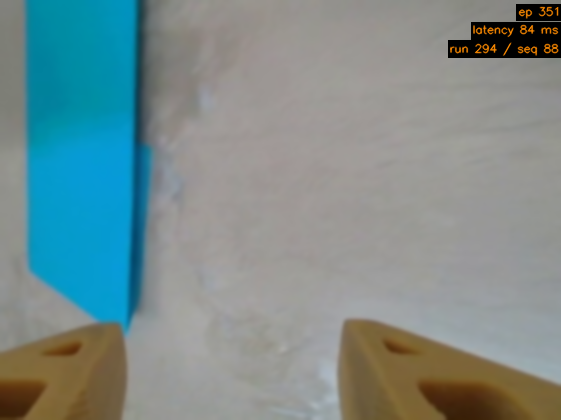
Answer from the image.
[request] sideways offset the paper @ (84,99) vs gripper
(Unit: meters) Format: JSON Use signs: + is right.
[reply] {"right_m": -0.076}
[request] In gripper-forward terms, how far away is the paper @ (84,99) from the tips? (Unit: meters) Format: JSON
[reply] {"answer_m": 0.185}
